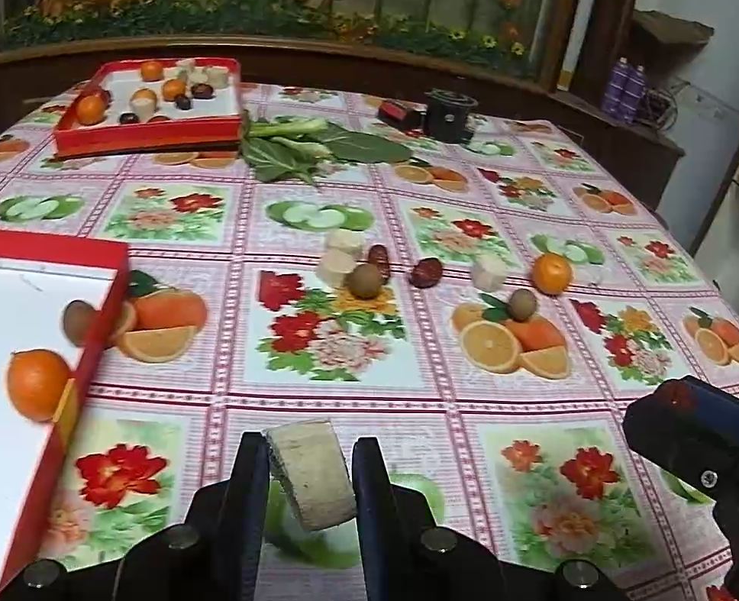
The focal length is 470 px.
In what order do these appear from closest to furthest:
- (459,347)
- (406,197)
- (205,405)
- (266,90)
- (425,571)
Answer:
(425,571)
(205,405)
(459,347)
(406,197)
(266,90)

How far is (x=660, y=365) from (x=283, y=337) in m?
0.284

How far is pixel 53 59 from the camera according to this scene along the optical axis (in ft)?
3.181

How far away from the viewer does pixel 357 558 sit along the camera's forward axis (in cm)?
17.0

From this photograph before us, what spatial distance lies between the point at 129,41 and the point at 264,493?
1325 mm

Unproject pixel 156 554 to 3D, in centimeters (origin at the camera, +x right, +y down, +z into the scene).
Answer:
(-3.5, 4.3, 6.5)

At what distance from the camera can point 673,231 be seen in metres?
1.487

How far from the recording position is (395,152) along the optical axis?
513 mm

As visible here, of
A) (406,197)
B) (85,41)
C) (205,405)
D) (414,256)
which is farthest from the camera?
(85,41)

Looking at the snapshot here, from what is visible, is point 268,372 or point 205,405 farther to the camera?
point 268,372

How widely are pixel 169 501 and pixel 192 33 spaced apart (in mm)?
1313

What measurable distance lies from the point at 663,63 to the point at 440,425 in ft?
5.971

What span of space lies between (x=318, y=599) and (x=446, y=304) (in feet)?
0.684

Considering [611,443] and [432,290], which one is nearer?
[611,443]

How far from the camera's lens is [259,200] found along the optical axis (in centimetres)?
37.4

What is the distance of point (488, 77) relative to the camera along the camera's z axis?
50.69 inches

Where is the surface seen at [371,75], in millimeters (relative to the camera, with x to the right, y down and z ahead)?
(20, -630, 1221)

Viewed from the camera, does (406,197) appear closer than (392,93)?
Yes

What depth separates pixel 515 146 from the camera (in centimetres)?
62.9

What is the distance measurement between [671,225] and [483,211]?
4.905ft

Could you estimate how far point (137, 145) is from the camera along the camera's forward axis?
403 mm

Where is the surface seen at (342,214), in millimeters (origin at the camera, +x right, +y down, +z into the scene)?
(-21, -70, 379)

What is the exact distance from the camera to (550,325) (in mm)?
323
